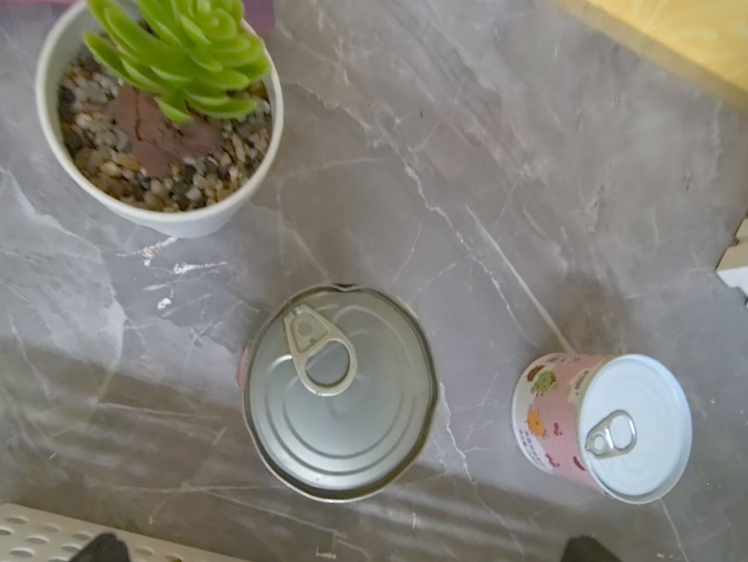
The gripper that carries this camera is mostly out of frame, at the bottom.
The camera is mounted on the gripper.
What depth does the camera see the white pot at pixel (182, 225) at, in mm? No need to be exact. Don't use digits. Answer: one hundred eighty-five millimetres
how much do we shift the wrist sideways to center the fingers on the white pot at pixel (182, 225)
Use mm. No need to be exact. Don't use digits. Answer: sixty-three millimetres left
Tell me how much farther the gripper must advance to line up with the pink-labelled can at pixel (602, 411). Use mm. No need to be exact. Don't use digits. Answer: one hundred thirty-five millimetres
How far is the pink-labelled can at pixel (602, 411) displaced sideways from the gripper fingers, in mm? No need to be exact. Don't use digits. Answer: one hundred forty-five millimetres right
